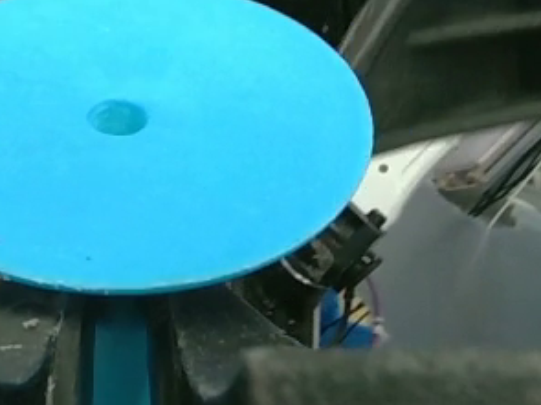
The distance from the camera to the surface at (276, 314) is 26.5 inches.
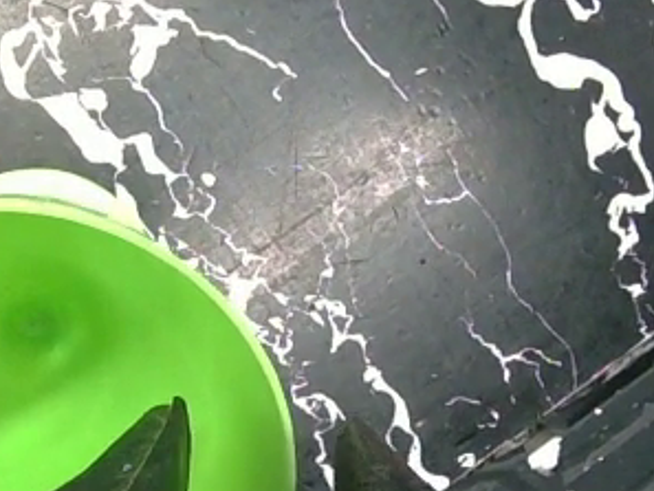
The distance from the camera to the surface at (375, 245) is 11.8 inches.
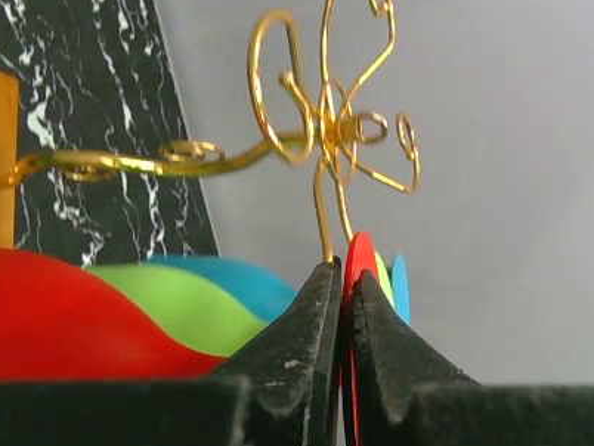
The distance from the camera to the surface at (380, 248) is 30.4 inches.
